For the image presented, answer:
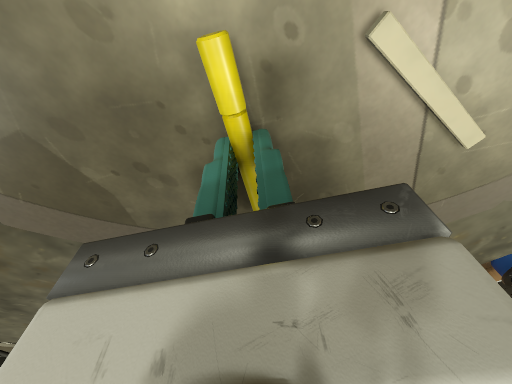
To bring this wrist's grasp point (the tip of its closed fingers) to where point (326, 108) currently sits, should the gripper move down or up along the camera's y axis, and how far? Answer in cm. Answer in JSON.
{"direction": "up", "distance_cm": 2.3}

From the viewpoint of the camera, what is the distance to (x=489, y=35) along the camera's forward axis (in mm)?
118

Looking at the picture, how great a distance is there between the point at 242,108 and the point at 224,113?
0.011 meters

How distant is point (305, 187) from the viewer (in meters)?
0.186

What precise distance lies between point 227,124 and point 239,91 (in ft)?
0.066

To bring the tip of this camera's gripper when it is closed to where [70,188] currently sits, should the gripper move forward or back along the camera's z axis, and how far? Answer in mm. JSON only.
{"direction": "forward", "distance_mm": 25}

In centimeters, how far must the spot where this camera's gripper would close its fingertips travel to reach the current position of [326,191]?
8.9

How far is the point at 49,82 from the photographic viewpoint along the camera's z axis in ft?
0.401

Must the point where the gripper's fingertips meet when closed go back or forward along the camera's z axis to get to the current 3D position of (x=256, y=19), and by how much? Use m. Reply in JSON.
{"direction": "back", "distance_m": 0.041}

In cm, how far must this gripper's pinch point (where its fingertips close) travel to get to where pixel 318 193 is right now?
8.5

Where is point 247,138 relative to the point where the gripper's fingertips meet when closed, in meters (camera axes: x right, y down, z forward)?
(0.002, -0.001, -0.016)

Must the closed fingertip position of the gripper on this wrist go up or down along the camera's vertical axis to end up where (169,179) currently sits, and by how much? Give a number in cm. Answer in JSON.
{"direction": "down", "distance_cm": 2.2}

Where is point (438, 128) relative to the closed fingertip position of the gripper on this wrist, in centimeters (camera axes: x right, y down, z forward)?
(14.1, -1.4, 0.6)

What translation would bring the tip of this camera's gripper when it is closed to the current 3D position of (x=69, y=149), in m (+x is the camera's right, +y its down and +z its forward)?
(-0.125, 0.002, 0.002)

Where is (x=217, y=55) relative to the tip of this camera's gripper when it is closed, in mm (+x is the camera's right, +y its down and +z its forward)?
(-11, -33, -48)

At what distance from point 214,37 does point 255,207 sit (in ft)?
0.378

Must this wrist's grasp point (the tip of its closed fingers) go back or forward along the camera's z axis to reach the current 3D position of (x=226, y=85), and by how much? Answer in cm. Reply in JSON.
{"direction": "back", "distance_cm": 3.9}

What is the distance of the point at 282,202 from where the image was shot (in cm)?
8.6

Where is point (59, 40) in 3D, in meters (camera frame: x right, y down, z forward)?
(-0.102, -0.079, 0.110)

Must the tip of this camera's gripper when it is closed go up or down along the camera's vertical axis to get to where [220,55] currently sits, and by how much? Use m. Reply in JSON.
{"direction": "up", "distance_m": 0.033}
